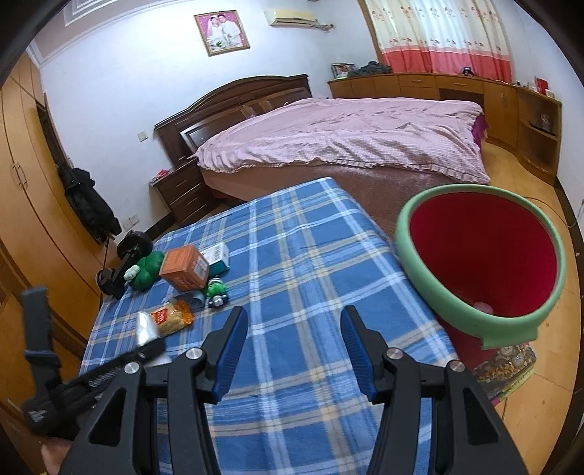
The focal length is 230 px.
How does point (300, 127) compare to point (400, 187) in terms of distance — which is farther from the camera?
point (300, 127)

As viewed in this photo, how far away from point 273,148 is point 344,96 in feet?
8.501

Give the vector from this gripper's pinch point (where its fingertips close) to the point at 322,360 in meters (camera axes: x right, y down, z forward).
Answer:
(0.025, 0.057, 0.053)

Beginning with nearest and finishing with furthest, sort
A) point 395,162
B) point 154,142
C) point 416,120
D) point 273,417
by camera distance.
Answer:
point 273,417, point 395,162, point 416,120, point 154,142

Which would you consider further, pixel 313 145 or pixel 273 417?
pixel 313 145

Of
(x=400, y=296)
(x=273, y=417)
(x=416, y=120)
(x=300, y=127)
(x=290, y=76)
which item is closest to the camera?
(x=273, y=417)

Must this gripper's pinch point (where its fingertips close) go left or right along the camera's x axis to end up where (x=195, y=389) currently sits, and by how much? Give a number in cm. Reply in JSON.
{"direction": "left", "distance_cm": 3.3}

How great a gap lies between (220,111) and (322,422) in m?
2.527

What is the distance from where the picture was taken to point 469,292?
340 mm

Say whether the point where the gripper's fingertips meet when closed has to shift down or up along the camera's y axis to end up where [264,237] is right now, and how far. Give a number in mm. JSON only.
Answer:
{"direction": "up", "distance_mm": 63}

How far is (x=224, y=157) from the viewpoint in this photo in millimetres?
1428

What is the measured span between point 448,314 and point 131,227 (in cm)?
235.4

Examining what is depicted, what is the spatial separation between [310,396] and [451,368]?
0.434 ft

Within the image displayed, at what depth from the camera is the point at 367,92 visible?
7.926 ft

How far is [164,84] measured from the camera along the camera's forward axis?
1436 millimetres

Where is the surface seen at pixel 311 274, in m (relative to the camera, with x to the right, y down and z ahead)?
(0.021, 0.024, 0.264)

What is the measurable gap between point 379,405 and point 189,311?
0.813 ft

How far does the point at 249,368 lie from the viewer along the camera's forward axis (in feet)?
0.642

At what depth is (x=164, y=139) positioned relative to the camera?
1.672 metres

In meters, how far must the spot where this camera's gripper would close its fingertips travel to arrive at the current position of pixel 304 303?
0.110

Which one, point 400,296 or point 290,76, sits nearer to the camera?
point 400,296

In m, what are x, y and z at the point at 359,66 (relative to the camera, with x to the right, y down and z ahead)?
(1.019, -2.881, 2.428)

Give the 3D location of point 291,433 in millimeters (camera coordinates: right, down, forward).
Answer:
(-1, 144, 138)

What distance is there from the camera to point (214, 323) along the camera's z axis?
251mm

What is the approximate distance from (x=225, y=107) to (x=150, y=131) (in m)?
0.828

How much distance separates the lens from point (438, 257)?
0.330 m

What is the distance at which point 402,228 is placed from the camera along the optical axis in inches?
9.24
